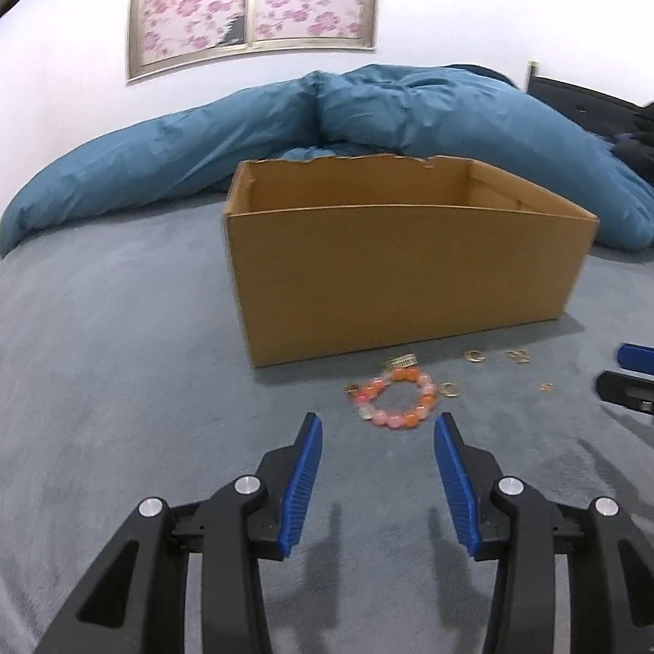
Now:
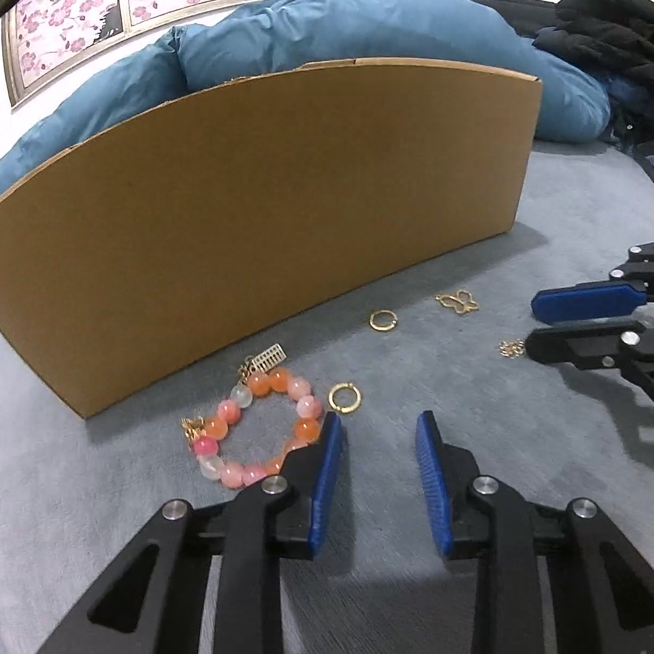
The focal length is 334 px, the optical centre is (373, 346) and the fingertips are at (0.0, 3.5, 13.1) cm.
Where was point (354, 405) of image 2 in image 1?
[457, 394]
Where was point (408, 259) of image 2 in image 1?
[490, 323]
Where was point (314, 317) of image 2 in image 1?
[428, 346]
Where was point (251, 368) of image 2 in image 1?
[392, 364]
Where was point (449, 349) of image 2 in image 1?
[512, 379]
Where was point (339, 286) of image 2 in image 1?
[449, 330]
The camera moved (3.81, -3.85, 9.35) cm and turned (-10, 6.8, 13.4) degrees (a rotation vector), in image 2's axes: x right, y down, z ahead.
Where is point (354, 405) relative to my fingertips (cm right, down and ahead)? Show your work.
Match in image 1: (457, 394)
Lens distortion: small
With the camera's turn undone = (457, 394) rotated by (10, -6.8, -13.4) degrees = (418, 320)
Shift in y = 320 - 405 = -85 px
Pixels from centre = 320 - 346 = -26 px
Depth = (focal length * move down - pixels from centre * move ahead) / shift = (334 * (-3.85) - (-26) * 9.35) / (-85) = (-1285.9 - (-243.1)) / (-85) = -1042.8 / (-85) = 12.3 cm
Right of the camera = (x - centre x) * depth / focal length = (354 - 373) * 12.3 / 334 = -0.7 cm
Down from the camera = (y - centre y) * depth / focal length = (405 - 346) * 12.3 / 334 = 2.2 cm
Offset = (right, down, depth) - fingertips = (-0.7, 2.2, 12.3) - (0.0, 3.5, 13.1) = (-0.7, -1.3, -0.8) cm
Would the fingertips close on that exact spot? maybe
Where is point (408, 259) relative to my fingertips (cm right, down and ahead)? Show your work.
Match in image 1: (490, 323)
Lens distortion: too large to triangulate
Depth ≈ 17.9 cm
Right of the camera = (x - centre x) * depth / focal length = (408 - 373) * 17.9 / 334 = 1.9 cm
Down from the camera = (y - centre y) * depth / focal length = (259 - 346) * 17.9 / 334 = -4.7 cm
Offset = (right, down, depth) - fingertips = (1.9, -4.7, 17.9) - (0.0, 3.5, 13.1) = (1.9, -8.2, 4.8) cm
Would the fingertips close on that exact spot? no
